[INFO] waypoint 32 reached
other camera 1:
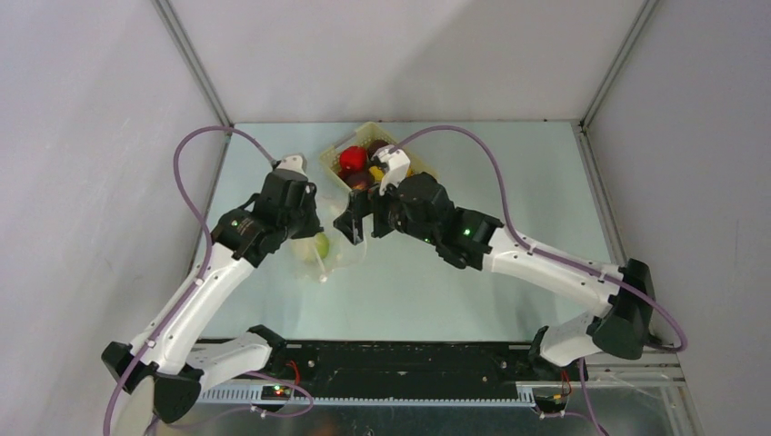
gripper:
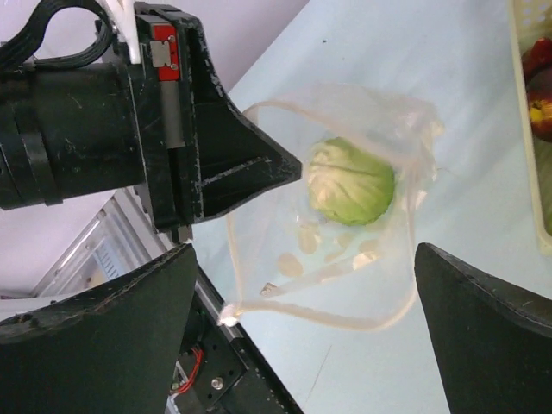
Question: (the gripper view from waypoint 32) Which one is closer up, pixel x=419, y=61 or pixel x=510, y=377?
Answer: pixel x=510, y=377

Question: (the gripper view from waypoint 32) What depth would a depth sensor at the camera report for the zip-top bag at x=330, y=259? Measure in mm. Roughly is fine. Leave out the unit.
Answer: 445

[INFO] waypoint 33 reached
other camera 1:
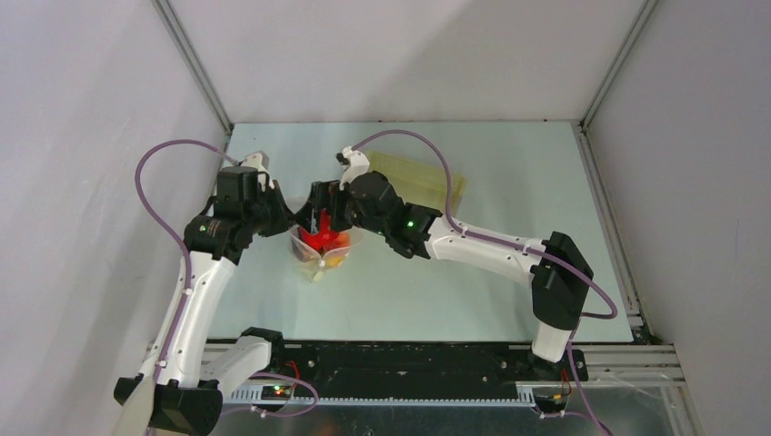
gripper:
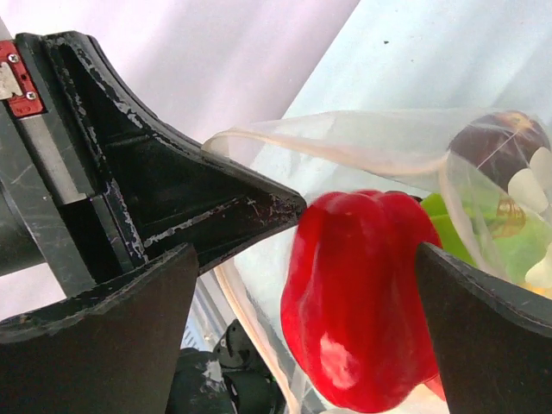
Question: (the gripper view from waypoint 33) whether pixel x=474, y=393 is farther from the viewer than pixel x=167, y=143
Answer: No

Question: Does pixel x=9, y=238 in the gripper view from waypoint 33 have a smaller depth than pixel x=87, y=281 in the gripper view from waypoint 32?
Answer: Yes

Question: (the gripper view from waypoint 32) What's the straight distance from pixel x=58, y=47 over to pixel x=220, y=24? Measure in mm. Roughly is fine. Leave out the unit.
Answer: 229

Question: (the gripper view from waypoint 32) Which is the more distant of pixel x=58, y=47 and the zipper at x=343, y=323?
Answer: pixel x=58, y=47

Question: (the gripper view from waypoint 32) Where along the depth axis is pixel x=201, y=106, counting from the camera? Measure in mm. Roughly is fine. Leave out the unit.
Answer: 180

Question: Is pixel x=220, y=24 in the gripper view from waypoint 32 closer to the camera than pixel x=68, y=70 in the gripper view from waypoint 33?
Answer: No

